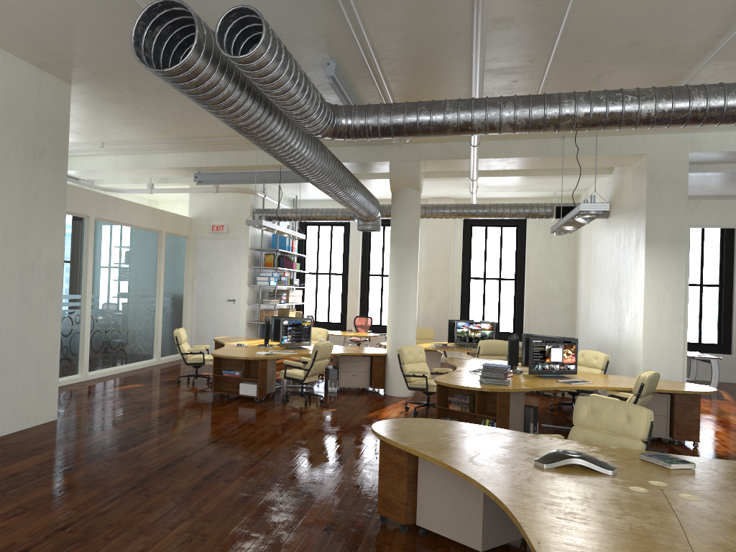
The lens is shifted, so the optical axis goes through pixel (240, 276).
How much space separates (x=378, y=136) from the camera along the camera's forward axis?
20.7 feet

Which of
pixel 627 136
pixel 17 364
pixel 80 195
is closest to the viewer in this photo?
pixel 17 364

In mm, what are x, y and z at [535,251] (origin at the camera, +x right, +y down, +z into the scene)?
(7701, -630, 16671)

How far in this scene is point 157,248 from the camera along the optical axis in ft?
47.3

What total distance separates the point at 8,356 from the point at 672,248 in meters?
9.66

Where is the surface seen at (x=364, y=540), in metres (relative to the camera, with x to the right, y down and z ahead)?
(0.92, 1.97, 4.75)

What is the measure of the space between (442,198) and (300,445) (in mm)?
11570

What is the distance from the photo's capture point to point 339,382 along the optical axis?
38.2 feet

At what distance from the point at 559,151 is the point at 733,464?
6910mm

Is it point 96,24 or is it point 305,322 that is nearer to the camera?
point 96,24

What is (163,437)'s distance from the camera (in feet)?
25.1

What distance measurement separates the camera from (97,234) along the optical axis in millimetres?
12103

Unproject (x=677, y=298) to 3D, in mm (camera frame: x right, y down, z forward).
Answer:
(6626, 343, 9670)

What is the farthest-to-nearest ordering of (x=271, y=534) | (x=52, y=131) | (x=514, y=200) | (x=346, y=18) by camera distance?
(x=514, y=200) > (x=52, y=131) > (x=346, y=18) > (x=271, y=534)

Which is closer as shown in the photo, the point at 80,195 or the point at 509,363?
the point at 509,363

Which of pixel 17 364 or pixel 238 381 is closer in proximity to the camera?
pixel 17 364

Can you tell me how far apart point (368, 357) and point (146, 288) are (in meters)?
5.13

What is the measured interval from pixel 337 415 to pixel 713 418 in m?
6.31

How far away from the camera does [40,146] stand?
7925 mm

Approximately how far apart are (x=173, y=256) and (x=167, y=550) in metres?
11.1

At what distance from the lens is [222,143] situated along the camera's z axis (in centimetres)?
1162

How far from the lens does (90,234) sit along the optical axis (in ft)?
38.5

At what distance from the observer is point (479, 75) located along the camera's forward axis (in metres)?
6.28
